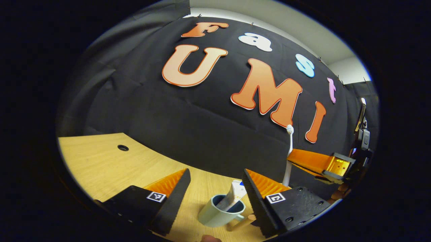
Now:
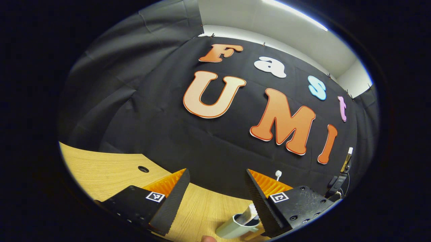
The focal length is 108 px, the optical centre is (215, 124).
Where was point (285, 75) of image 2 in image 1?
[270, 49]
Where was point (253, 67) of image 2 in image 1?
[237, 40]
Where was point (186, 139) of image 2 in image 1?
[164, 111]
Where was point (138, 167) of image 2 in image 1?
[118, 146]
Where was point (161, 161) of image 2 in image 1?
[141, 137]
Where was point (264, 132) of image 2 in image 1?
[246, 100]
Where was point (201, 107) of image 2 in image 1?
[180, 76]
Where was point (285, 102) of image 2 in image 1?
[269, 72]
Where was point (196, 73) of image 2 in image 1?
[176, 47]
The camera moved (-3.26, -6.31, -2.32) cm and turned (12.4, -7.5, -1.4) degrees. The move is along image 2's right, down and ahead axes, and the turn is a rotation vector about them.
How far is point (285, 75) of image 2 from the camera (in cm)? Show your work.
Match in image 1: (270, 49)
Lens distortion: too large to triangulate
Depth ≈ 56.4 cm
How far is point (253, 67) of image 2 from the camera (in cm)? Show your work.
Match in image 1: (237, 40)
Lens distortion: too large to triangulate
Depth ≈ 60.6 cm
